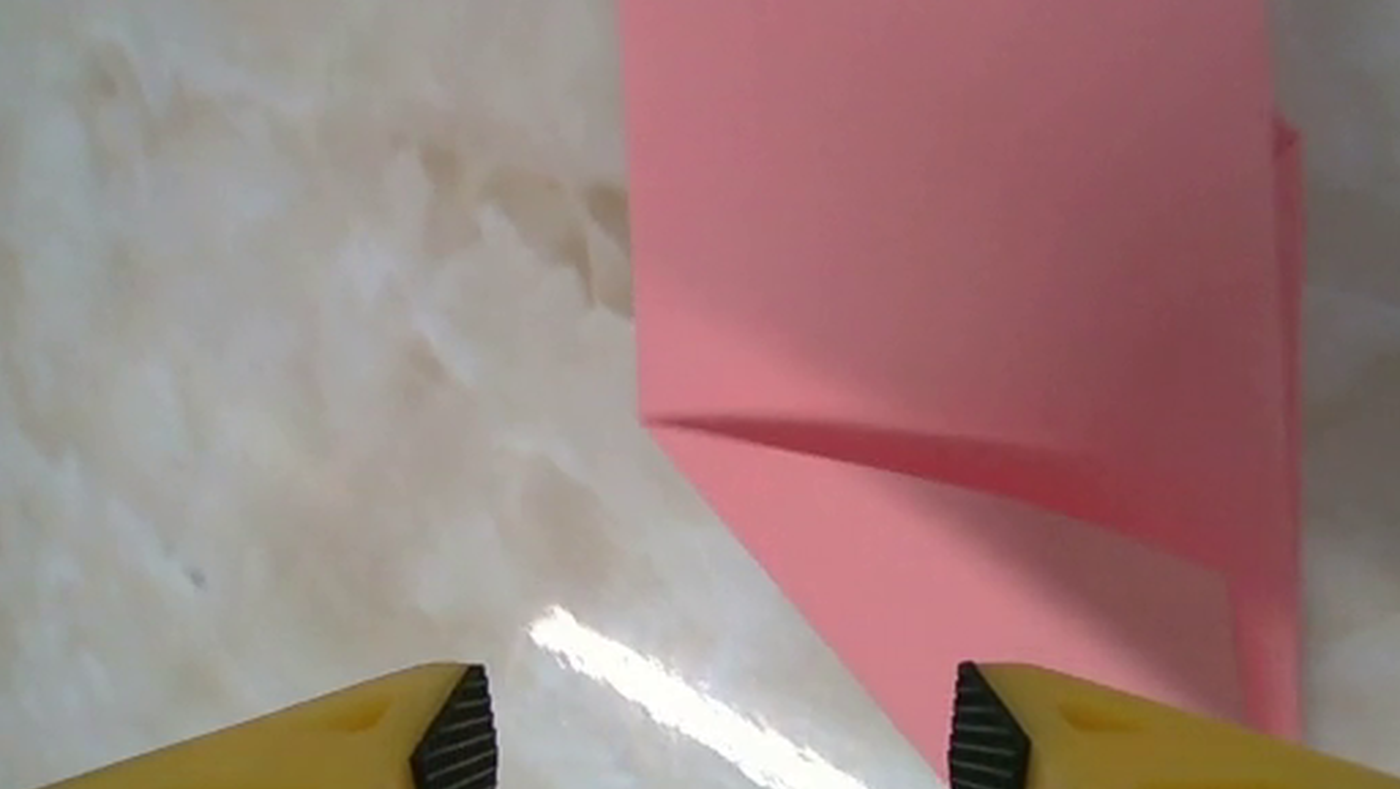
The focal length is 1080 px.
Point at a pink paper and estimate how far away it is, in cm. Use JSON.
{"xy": [964, 154], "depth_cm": 14.6}
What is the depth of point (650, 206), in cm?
18.0
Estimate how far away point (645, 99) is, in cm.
18.1
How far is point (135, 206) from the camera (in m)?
0.231
